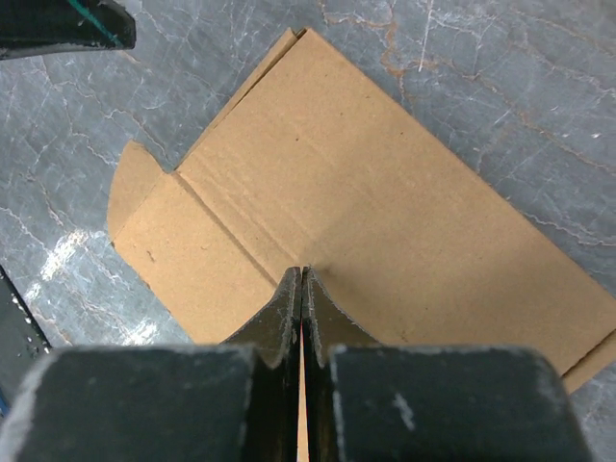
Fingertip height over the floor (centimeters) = 6.8
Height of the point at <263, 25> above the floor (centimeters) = 0.0
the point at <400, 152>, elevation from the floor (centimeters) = 5.2
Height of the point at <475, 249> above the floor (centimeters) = 5.4
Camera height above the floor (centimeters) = 21.1
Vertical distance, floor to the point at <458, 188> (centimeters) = 5.3
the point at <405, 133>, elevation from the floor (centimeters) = 5.2
